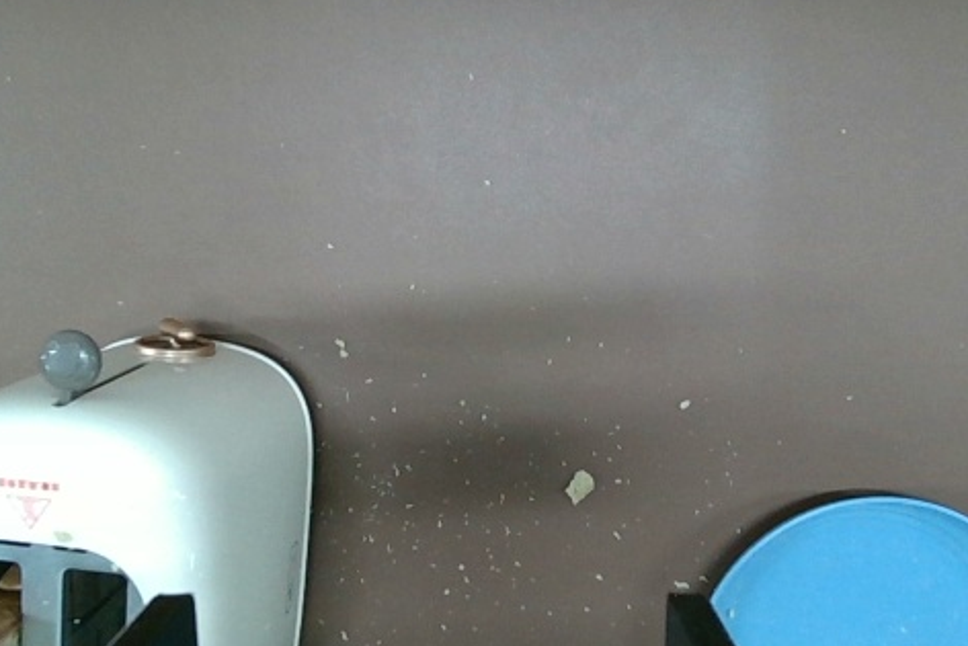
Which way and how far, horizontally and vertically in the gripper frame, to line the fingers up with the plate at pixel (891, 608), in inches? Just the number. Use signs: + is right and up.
(9.6, -5.3)
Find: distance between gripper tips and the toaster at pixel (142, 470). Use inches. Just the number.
6.9
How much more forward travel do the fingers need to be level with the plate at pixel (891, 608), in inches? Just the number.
10.9
